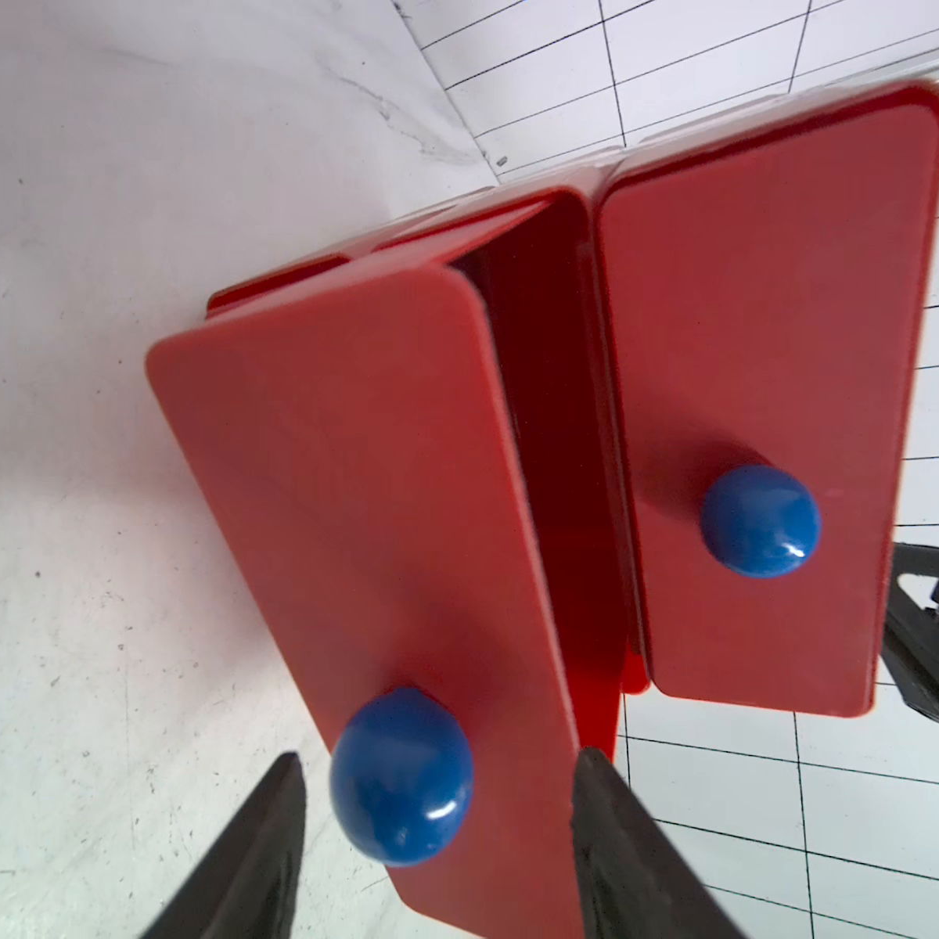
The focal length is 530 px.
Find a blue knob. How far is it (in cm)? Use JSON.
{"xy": [401, 760], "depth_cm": 10.1}
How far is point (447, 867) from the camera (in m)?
0.141
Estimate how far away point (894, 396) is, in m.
0.138
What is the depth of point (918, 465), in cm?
50.3
